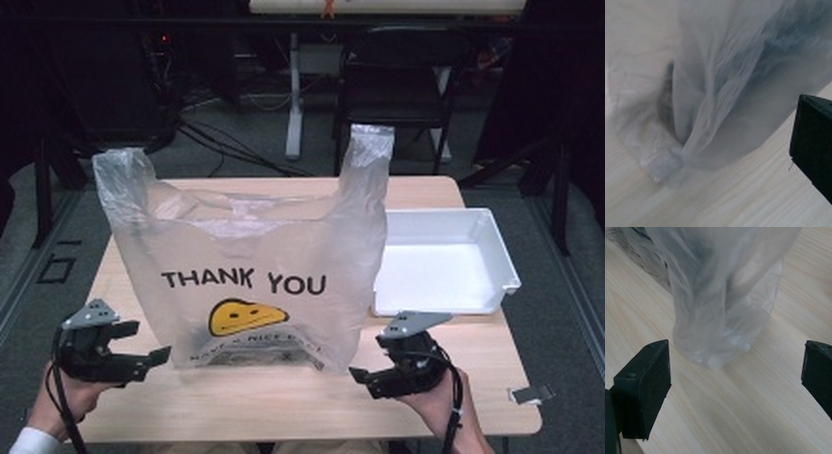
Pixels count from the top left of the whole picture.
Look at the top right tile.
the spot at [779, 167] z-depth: 9.2in
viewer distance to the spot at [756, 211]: 8.3in
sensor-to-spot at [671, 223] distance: 7.4in
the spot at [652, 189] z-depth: 7.6in
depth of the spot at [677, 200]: 7.8in
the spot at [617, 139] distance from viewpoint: 7.9in
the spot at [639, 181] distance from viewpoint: 7.6in
